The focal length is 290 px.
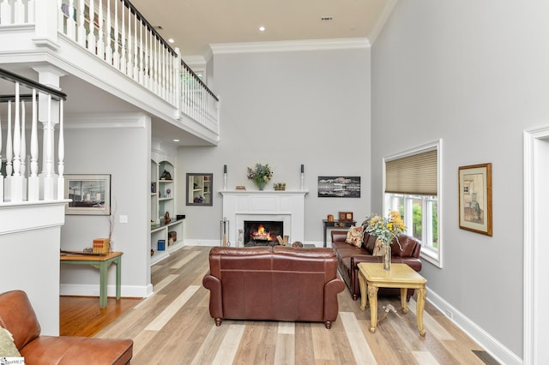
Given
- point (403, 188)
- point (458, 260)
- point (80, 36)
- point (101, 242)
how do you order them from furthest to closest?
point (403, 188)
point (101, 242)
point (458, 260)
point (80, 36)

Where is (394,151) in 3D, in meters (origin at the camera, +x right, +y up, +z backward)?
(2.31, 0.60, -5.68)

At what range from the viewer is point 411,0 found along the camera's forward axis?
15.7ft

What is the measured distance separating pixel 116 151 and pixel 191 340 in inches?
113

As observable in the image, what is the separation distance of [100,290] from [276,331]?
7.91ft

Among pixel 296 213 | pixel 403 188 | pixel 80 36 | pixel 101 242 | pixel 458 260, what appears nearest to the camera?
pixel 80 36

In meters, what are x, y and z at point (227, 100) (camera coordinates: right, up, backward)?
(-1.23, 2.15, -7.73)

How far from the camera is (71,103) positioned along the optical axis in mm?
3754

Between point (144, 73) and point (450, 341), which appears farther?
point (144, 73)

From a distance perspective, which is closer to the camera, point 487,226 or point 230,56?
point 487,226

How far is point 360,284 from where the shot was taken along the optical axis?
375cm

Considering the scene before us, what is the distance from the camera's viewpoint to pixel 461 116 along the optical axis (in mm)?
3363

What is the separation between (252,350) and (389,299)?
223 cm

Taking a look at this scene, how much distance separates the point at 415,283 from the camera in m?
3.07

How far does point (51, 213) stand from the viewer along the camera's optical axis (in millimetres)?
2459

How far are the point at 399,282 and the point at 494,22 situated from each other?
2.72 m

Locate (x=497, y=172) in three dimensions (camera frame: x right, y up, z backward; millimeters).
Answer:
(2108, 93, -2793)

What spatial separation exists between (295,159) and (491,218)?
16.6 ft

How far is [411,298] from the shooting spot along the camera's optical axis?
4.21 metres

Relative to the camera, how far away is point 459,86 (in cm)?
341

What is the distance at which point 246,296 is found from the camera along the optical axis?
3324mm

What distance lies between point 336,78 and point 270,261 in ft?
18.8

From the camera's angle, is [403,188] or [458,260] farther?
[403,188]
